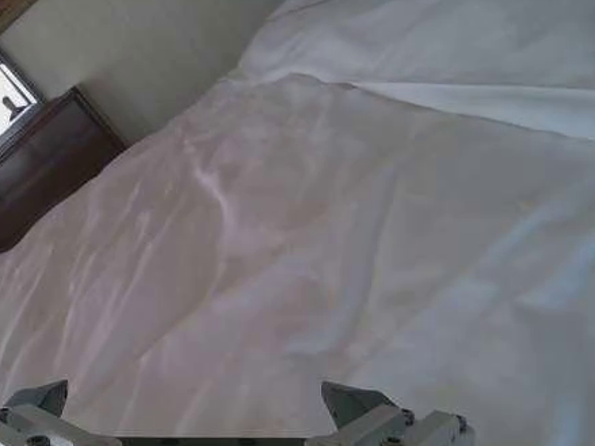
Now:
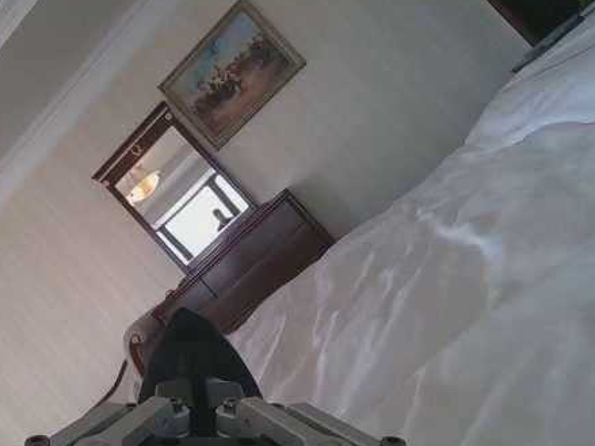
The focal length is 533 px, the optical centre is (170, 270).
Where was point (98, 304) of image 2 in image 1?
out of view
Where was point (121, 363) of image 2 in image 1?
out of view
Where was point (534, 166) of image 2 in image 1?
[278, 119]
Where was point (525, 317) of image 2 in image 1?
[235, 311]
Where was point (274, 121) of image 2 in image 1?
[63, 6]
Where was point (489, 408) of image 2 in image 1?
[190, 416]
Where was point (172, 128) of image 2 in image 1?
out of view
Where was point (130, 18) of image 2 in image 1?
out of view
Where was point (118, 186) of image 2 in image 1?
out of view
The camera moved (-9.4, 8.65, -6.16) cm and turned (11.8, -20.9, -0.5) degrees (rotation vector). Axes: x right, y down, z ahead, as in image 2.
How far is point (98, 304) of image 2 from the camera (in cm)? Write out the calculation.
Match in image 1: out of view, so can't triangulate
Estimated depth ≈ 389.5 cm
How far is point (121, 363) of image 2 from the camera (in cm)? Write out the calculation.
Match in image 1: out of view, so can't triangulate
Estimated depth ≈ 391.4 cm
